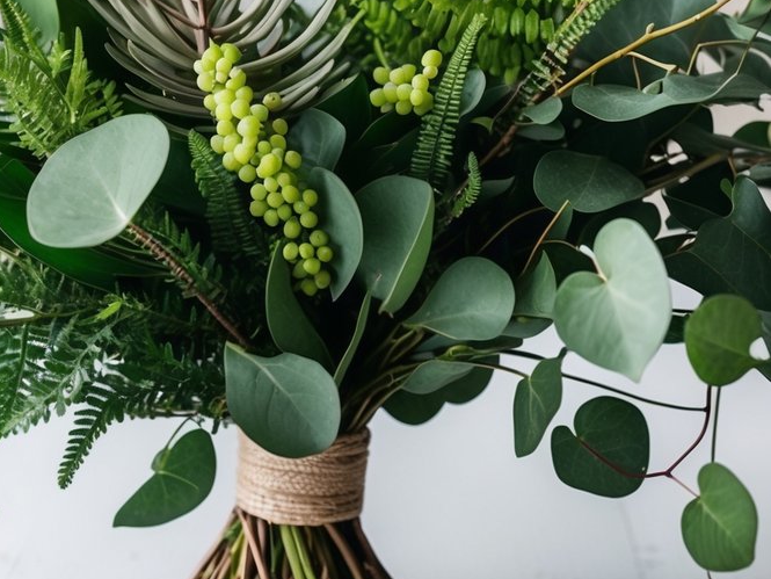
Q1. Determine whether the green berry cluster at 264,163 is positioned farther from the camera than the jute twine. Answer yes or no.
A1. No

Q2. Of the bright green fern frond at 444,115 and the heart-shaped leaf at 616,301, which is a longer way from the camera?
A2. The bright green fern frond

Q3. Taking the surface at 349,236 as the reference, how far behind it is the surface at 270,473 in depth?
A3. 11.4 cm

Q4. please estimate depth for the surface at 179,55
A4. 77.9 cm

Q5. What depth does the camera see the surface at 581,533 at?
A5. 107.6 cm

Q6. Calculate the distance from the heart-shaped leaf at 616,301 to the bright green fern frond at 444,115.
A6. 13.6 cm

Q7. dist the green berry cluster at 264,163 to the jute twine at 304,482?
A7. 19.4 cm

